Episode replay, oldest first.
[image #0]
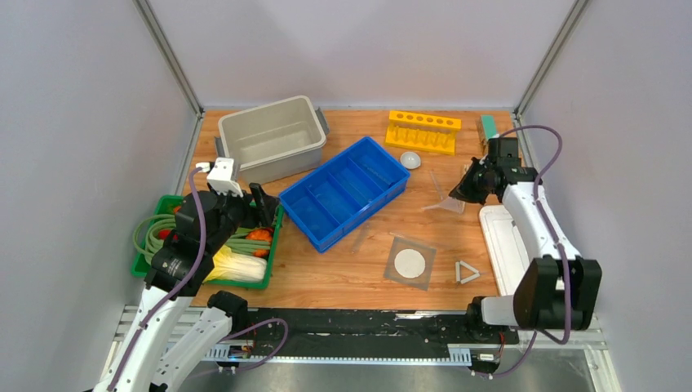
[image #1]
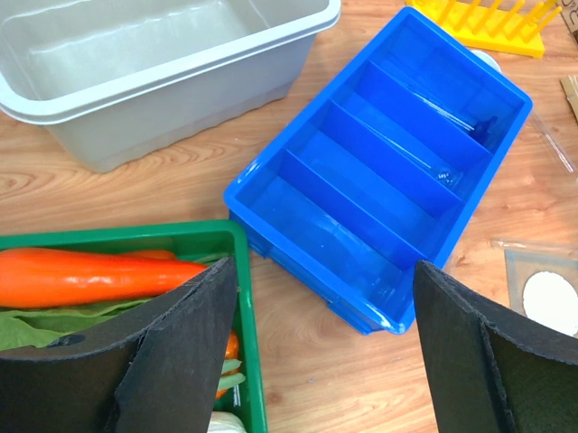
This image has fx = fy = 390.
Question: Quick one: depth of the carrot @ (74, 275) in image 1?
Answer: Roughly 30.6 cm.

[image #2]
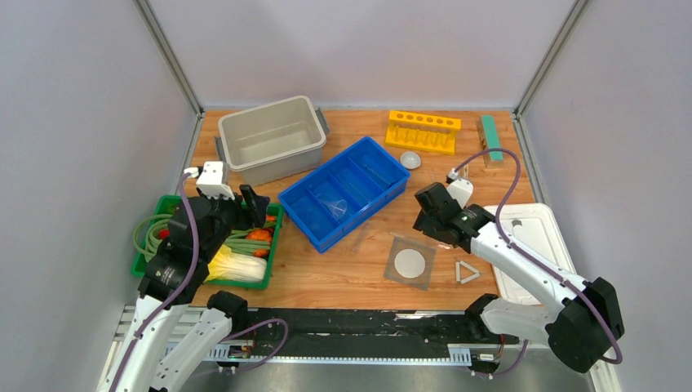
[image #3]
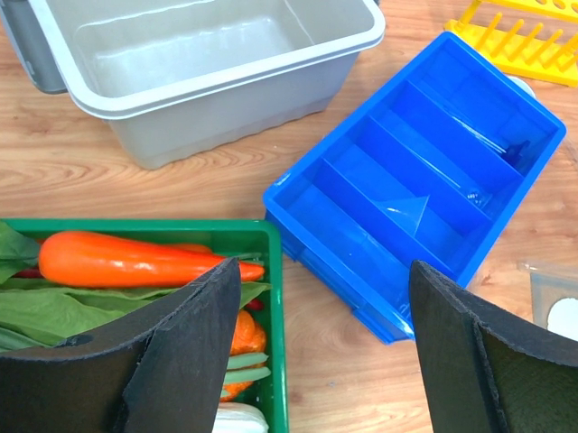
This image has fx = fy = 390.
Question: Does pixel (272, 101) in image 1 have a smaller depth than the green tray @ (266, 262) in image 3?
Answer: Nope.

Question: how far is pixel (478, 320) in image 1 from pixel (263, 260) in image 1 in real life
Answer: Roughly 33.7 cm.

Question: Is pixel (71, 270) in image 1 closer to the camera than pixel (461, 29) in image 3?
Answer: Yep.

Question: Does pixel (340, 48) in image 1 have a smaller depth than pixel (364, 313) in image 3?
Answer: Nope.

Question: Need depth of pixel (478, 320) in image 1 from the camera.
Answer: Roughly 8.5 cm.

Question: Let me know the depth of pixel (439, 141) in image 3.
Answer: Roughly 49.2 cm.

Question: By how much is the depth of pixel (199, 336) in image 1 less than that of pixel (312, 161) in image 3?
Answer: 27.2 cm.

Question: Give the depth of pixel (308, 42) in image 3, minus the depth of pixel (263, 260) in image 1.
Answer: 8.2 cm.

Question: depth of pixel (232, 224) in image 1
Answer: Roughly 35.7 cm.

